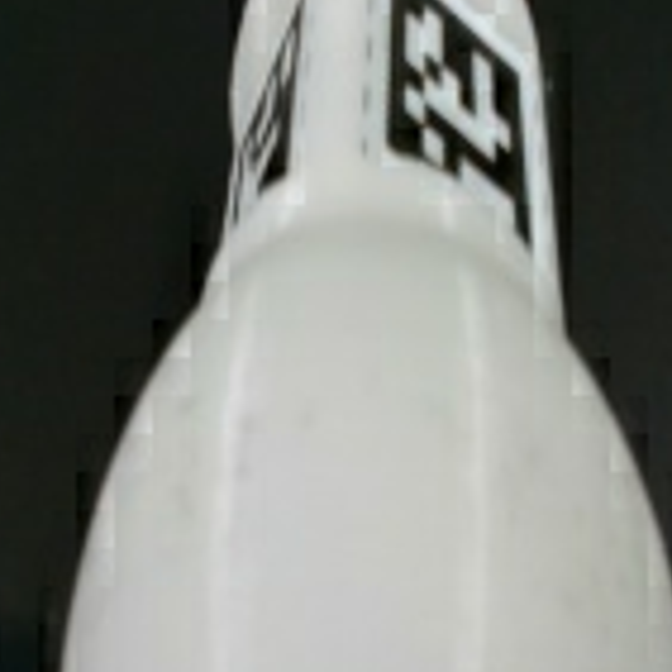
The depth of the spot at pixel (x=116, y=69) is 0.146 meters.
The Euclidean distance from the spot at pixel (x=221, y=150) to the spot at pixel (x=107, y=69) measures 0.026 meters.
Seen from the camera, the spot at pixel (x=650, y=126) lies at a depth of 0.143 meters.
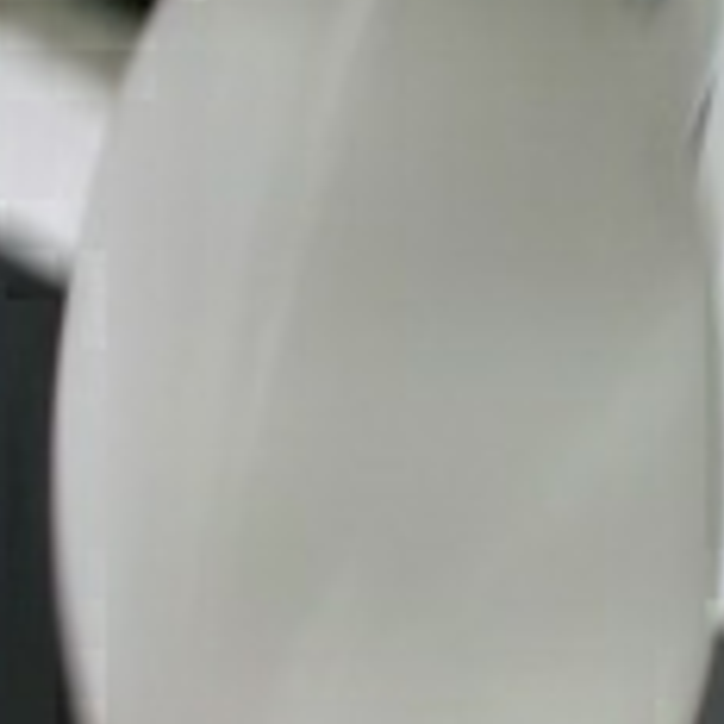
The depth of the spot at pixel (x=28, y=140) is 0.193 meters.
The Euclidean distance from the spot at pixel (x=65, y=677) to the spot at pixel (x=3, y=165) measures 0.094 meters.
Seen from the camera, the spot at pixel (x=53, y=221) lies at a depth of 0.196 meters.
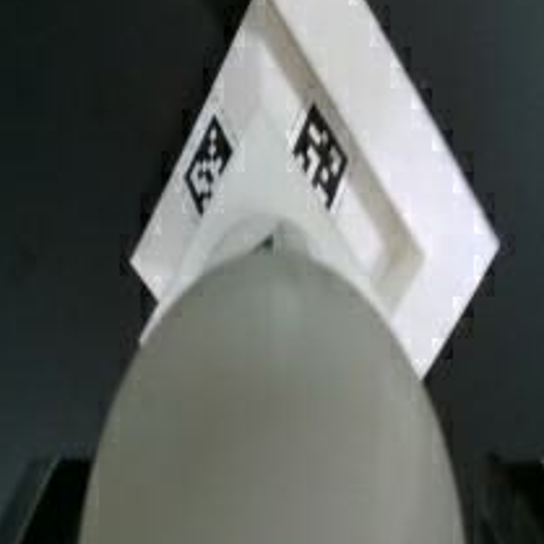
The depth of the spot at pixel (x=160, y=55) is 0.177 meters.
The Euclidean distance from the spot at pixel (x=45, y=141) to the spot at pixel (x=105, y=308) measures 0.049 meters.
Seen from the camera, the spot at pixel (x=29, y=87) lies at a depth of 0.179 meters.
